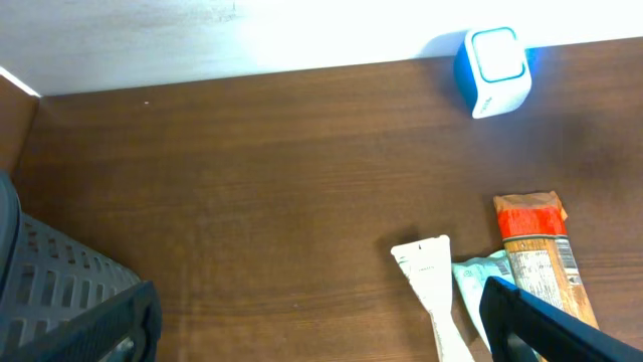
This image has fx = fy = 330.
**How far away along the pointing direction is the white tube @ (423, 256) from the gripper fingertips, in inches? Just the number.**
10.9

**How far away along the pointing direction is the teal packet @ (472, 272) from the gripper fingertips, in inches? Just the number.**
10.4

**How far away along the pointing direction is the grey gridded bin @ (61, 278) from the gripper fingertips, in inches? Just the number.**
5.6

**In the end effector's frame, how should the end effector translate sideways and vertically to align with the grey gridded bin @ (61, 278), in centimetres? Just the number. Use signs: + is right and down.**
[-22.5, 12.5]

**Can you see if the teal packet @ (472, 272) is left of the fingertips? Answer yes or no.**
no

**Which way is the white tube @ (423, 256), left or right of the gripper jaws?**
right

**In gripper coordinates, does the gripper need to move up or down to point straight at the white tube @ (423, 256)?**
down

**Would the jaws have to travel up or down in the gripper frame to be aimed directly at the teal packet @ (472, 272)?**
down

